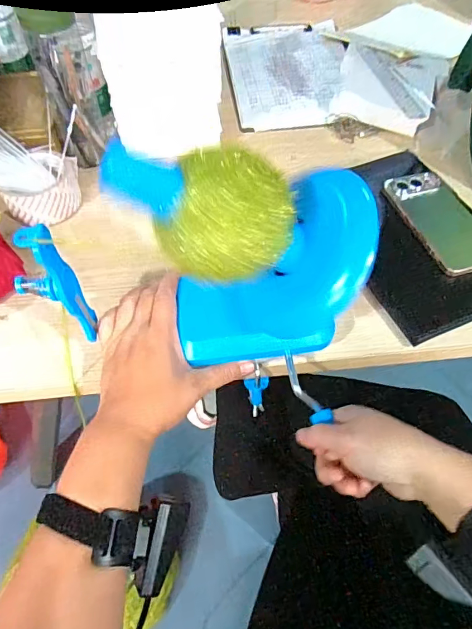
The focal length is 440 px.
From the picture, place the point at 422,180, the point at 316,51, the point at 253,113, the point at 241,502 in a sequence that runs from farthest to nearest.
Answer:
1. the point at 241,502
2. the point at 316,51
3. the point at 253,113
4. the point at 422,180

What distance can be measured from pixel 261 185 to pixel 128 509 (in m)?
0.248

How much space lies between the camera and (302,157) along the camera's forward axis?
2.013ft

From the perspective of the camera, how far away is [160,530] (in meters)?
0.342

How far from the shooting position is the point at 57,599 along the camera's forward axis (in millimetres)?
272

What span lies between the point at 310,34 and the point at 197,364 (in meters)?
0.725

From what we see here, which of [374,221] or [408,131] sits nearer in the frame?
[374,221]

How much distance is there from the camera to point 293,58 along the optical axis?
0.773 meters

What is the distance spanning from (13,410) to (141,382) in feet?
2.463

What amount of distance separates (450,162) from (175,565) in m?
0.939

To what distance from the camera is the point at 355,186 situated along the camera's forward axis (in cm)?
33.9

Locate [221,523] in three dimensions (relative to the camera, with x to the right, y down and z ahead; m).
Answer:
(-0.034, 0.482, 1.005)

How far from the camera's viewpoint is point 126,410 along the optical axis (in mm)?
348

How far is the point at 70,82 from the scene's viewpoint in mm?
527

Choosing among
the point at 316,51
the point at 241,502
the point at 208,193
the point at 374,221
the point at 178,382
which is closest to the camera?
the point at 208,193

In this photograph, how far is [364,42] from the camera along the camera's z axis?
0.754 meters

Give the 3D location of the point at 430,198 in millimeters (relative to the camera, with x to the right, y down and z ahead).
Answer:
(239, -143, 538)

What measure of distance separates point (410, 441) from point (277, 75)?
650 millimetres

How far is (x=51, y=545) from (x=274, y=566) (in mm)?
305

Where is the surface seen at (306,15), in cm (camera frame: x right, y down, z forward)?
(15.4, -65.1, 95.1)

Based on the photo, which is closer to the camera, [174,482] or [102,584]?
[102,584]

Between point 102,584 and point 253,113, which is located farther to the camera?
point 253,113

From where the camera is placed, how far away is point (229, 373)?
39.6cm
